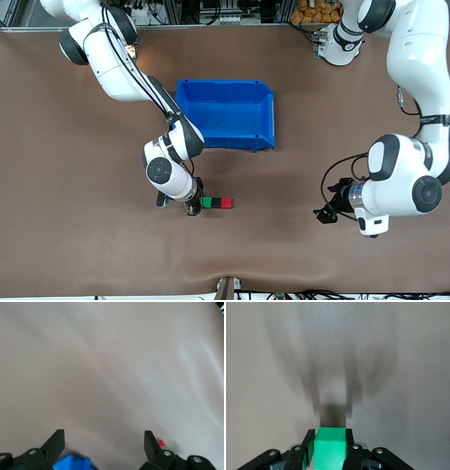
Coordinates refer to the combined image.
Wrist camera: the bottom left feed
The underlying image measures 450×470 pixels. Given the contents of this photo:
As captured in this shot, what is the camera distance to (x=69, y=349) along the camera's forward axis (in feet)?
0.97

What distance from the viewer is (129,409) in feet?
1.21

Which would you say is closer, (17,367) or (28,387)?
(17,367)

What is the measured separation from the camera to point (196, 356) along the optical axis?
313mm

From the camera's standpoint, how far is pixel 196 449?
42.9cm

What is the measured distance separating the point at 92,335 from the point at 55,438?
8.80 inches

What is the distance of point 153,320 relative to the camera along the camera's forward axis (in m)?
0.28

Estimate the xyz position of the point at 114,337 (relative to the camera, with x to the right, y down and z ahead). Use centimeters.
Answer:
(0.4, -10.7, 28.9)

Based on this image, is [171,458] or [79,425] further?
[79,425]

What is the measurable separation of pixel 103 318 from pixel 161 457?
0.864ft

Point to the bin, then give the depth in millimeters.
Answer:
[73, 463], 371 millimeters

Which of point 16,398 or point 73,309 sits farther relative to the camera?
point 16,398

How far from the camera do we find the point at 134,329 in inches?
11.16

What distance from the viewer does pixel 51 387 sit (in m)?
0.34

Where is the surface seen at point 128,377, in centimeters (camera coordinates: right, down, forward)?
(3.6, -2.4, 32.9)

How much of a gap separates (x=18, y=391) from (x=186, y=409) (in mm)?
444

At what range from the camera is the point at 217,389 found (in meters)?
0.35

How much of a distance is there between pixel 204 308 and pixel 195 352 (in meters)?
0.09
